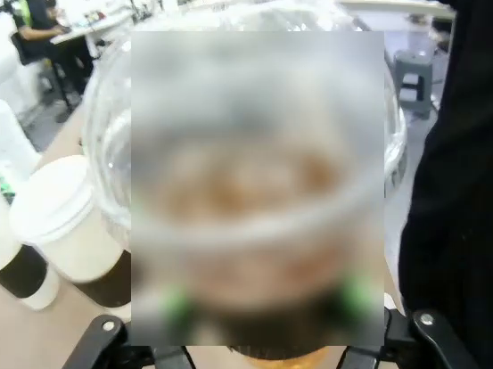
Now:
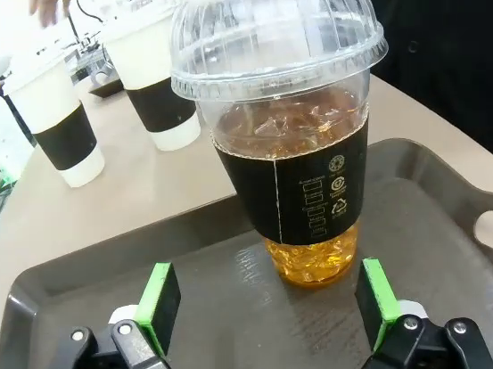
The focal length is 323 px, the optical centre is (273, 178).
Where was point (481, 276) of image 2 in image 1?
out of view
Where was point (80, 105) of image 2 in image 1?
[22, 248]
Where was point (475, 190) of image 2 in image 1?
out of view
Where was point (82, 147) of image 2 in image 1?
[28, 288]
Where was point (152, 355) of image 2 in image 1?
on the gripper
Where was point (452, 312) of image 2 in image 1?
out of view
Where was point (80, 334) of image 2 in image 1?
on the gripper
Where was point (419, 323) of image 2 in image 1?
on the gripper
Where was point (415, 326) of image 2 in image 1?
on the gripper
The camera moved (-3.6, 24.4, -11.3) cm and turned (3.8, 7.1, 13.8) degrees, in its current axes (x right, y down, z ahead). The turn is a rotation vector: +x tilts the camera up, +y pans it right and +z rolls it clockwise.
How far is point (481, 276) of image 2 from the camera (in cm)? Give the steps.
In image 1: out of view, so can't triangulate
Depth ≈ 17.5 cm
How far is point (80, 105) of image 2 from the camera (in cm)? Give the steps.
In image 1: (22, 248)
Lens distortion: too large to triangulate
Depth ≈ 33.7 cm
